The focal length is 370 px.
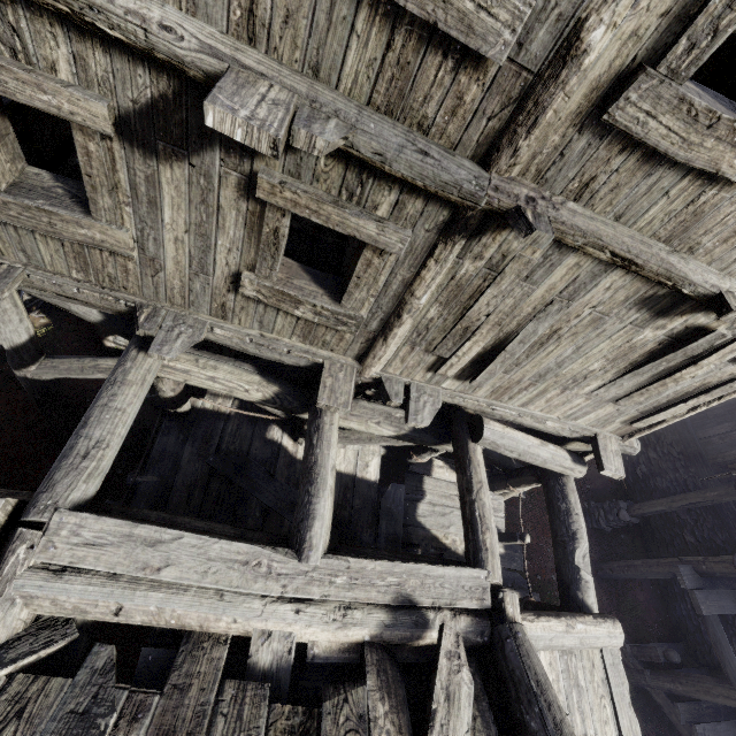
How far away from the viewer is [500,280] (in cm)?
358

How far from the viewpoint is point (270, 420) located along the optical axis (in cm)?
724

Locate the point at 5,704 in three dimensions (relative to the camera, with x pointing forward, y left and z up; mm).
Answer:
(2387, 2353, -2182)

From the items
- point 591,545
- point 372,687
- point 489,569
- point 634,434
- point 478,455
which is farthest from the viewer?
point 591,545

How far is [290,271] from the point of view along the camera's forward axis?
4031 mm

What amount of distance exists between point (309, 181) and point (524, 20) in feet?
5.63

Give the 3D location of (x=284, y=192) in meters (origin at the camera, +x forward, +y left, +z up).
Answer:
(3.00, 0.68, 1.43)

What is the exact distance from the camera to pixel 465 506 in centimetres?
482

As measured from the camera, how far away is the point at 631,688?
29.6ft

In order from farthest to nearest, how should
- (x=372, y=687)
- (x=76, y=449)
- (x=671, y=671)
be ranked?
(x=671, y=671), (x=76, y=449), (x=372, y=687)

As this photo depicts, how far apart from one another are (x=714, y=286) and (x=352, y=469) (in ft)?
19.7

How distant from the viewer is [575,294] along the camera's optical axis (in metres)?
3.69

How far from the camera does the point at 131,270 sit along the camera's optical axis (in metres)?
3.91

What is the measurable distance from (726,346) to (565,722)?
13.5 feet

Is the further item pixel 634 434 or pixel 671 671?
pixel 671 671

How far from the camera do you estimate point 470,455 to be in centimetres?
514

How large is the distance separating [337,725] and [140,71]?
4.93 meters

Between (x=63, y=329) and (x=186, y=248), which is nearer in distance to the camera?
(x=186, y=248)

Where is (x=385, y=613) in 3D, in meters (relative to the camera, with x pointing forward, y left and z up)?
(3.62, -0.18, -2.42)

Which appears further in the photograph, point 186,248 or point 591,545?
point 591,545

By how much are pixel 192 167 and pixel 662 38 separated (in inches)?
129

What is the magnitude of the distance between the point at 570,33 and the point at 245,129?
6.56 ft

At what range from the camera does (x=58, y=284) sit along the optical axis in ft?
13.2
